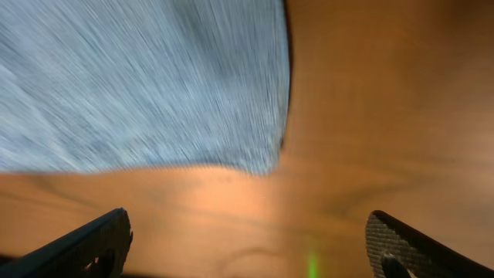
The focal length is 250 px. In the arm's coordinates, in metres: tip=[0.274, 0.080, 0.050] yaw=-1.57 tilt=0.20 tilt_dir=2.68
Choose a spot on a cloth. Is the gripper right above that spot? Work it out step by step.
Cloth: pixel (144, 82)
Where the gripper would land: (255, 136)
Gap right in the picture ≈ -0.059 m
Gap up in the picture ≈ 0.032 m
Picture right, in the arm's axes = (cos(yaw), sin(yaw)) = (cos(-1.57), sin(-1.57)) = (0.001, -1.000)
Picture up, in the arm's axes = (-sin(yaw), cos(yaw)) = (1.000, 0.001)
Move = gap right × picture right + gap up × picture up = -0.059 × (0.001, -1.000) + 0.032 × (1.000, 0.001) = (0.032, 0.059) m
New position = tip + move = (0.274, 0.080) + (0.032, 0.059) = (0.306, 0.139) m
Length of the move = √(0.032² + 0.059²) = 0.067 m
Lined up (within 0.02 m)? 0.067 ≥ 0.02, so no
